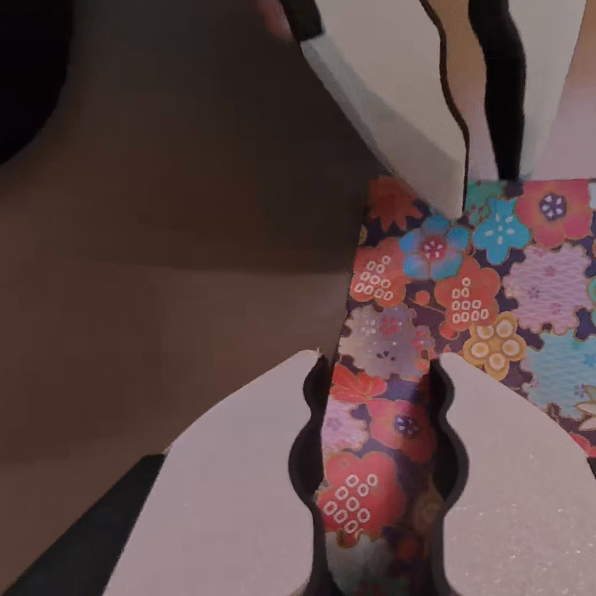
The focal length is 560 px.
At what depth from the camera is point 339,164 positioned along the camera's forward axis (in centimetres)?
17.5

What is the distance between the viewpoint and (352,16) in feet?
0.407

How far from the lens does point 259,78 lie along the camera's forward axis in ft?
0.622

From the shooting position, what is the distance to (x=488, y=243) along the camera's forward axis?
0.490ft

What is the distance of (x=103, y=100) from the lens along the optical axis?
0.621 ft

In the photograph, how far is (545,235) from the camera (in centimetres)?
14.3

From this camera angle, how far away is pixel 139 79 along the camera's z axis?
0.630 feet

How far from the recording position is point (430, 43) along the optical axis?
0.128m

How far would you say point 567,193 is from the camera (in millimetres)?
142
